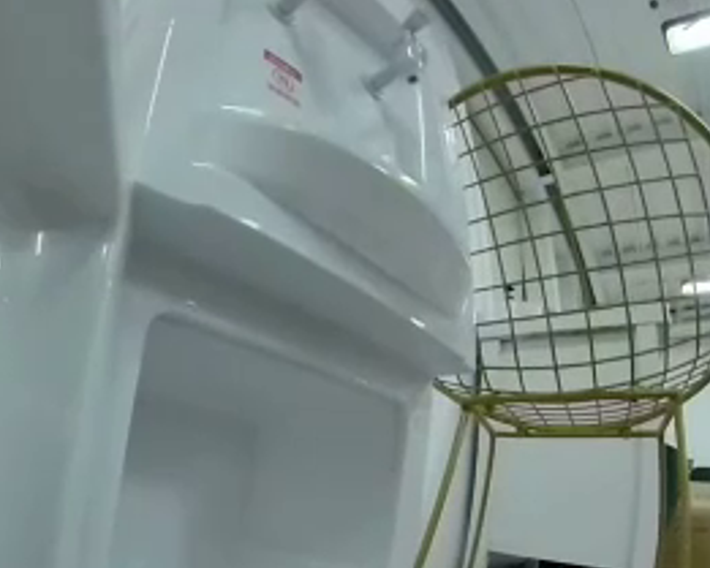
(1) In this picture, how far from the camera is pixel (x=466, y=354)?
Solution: From the viewpoint of this photo, pixel (x=466, y=354) is 336 mm away.
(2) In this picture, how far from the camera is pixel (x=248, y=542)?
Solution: From the viewpoint of this photo, pixel (x=248, y=542) is 353 mm away.
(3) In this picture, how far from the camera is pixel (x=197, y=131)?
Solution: From the viewpoint of this photo, pixel (x=197, y=131) is 182 mm away.
